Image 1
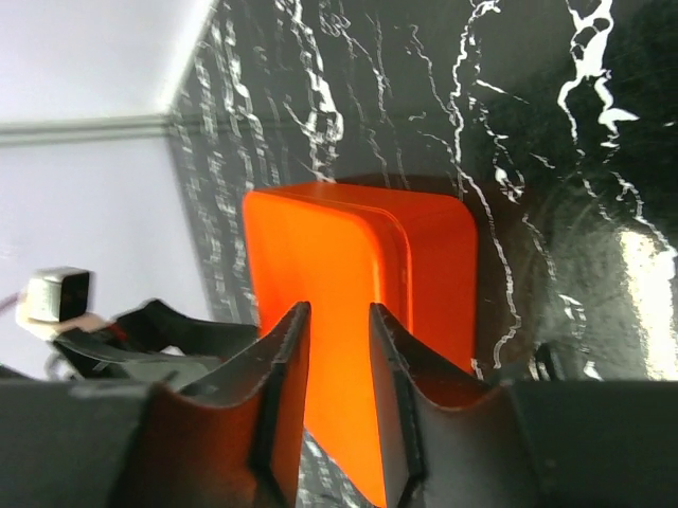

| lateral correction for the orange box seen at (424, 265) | right |
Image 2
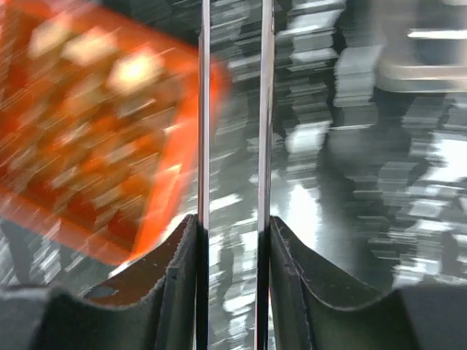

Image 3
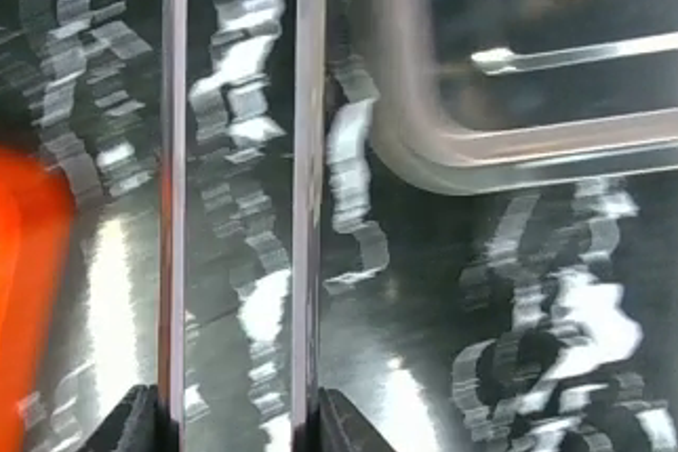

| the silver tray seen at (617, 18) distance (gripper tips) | 21.9 centimeters |
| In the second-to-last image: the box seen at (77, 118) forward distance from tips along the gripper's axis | 18.0 centimeters |
